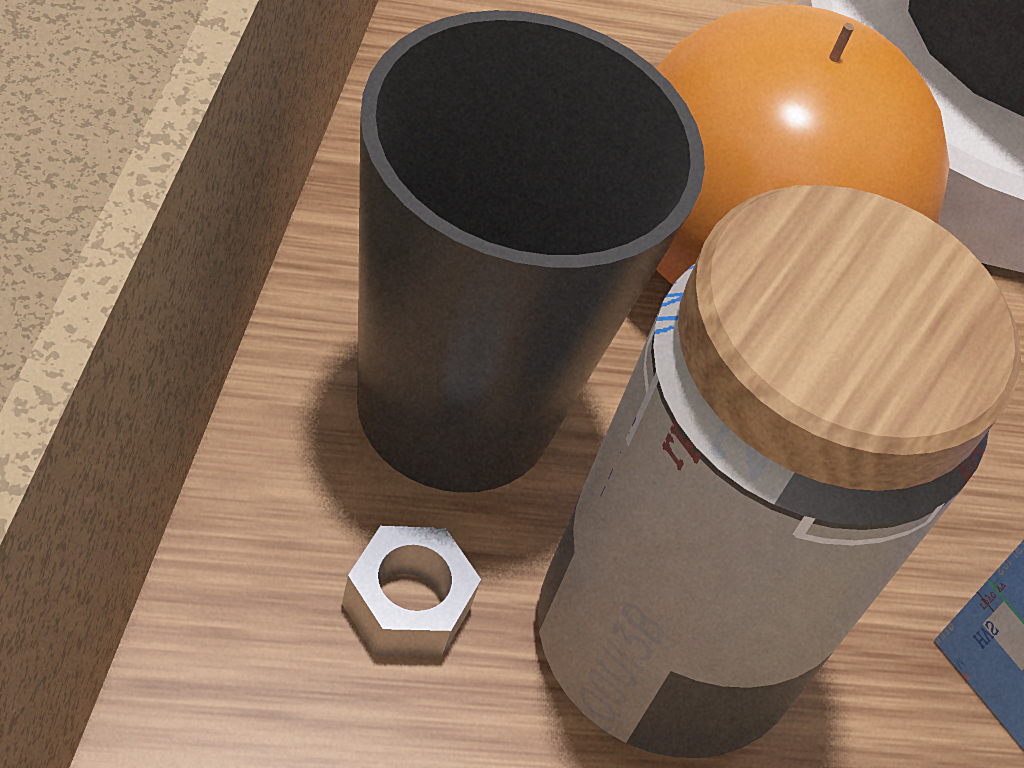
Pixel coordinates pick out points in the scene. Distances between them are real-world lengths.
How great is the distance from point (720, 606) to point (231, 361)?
0.494 feet

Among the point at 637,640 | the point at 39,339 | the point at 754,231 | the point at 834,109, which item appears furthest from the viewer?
the point at 834,109

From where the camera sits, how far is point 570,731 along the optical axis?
0.355m

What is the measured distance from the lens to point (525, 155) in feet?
1.201

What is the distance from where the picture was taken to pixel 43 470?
236 millimetres

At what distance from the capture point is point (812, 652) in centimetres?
31.5

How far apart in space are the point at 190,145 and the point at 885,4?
265mm

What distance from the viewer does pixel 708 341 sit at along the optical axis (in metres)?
0.265

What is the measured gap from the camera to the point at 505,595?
37.2 cm

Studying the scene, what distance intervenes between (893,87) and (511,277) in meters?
0.134

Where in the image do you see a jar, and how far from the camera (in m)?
(772, 464), 0.269 m

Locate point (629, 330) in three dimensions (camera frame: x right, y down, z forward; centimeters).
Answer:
(3.1, -1.4, 42.5)

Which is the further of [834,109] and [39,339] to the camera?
[834,109]

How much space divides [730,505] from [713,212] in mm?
126

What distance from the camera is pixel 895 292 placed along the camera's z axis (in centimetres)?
27.5

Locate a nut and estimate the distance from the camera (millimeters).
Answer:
(421, 561), 365 millimeters

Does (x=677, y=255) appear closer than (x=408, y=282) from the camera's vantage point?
No

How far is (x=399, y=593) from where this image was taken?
0.367m

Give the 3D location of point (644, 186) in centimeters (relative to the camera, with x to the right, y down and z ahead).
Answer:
(2.9, -4.3, 34.7)
